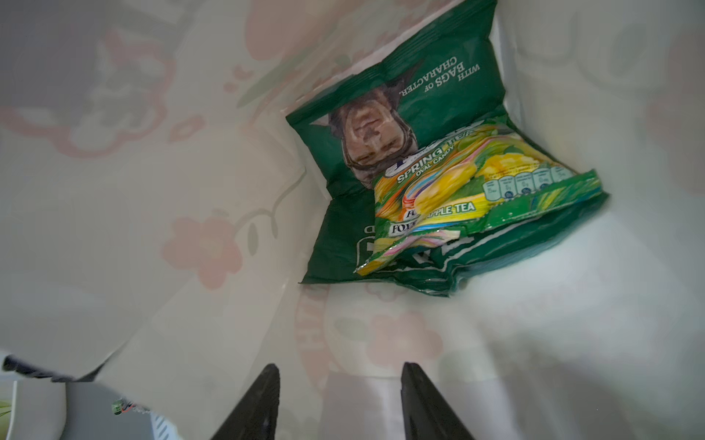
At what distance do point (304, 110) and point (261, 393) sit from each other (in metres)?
0.24

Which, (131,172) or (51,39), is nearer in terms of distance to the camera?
(51,39)

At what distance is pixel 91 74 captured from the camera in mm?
79

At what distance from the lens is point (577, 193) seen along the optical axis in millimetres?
135

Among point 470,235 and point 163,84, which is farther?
point 470,235

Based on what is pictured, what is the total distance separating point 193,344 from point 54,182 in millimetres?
76

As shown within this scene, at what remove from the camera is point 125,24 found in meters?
0.08

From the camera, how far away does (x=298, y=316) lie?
169 mm

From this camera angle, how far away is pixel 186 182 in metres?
0.13

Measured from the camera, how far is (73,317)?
80 millimetres

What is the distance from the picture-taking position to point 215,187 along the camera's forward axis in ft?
0.49

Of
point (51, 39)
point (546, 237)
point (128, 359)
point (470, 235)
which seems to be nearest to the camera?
point (51, 39)

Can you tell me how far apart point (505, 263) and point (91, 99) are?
8.19 inches

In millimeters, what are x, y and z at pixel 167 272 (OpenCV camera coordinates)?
(-78, 15, 111)

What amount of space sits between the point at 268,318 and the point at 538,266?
163 mm

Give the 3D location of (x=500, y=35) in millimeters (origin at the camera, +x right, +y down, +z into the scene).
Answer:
(131, -154, 202)

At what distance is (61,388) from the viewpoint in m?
0.47
